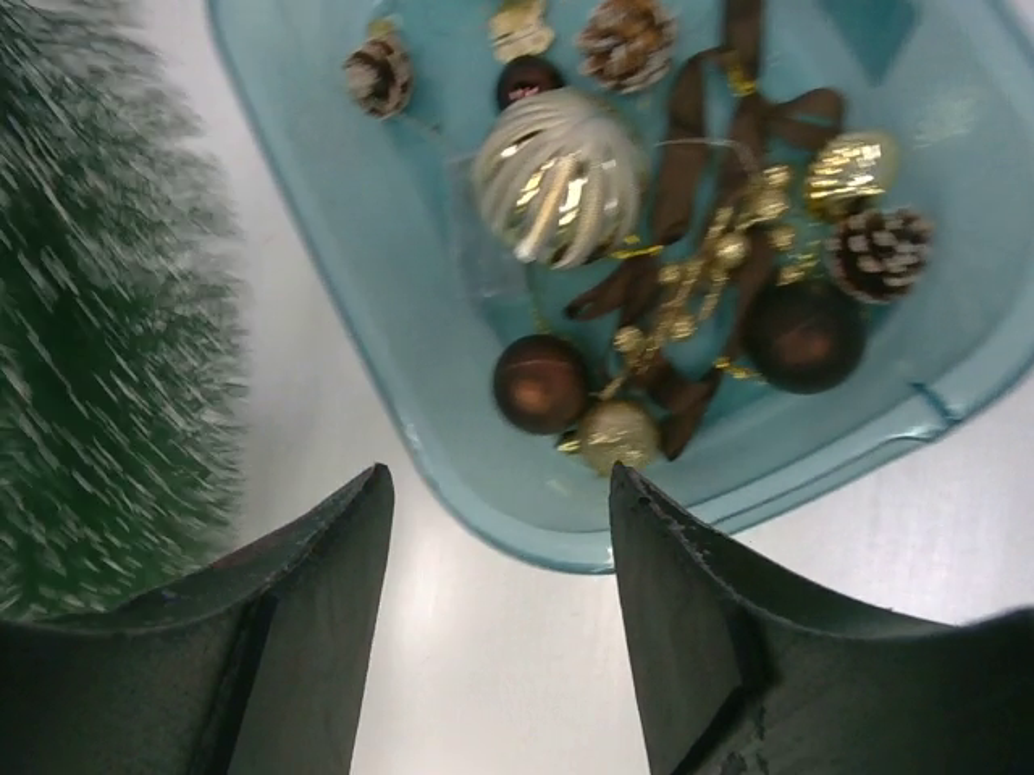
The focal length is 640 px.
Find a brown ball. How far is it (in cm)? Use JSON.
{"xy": [540, 380], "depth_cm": 28.6}
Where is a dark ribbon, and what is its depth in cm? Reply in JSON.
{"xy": [805, 121], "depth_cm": 27.3}
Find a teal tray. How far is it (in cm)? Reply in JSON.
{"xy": [934, 73], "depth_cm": 22.3}
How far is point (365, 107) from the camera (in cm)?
33.6
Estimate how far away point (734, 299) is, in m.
0.279
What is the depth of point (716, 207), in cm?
28.1
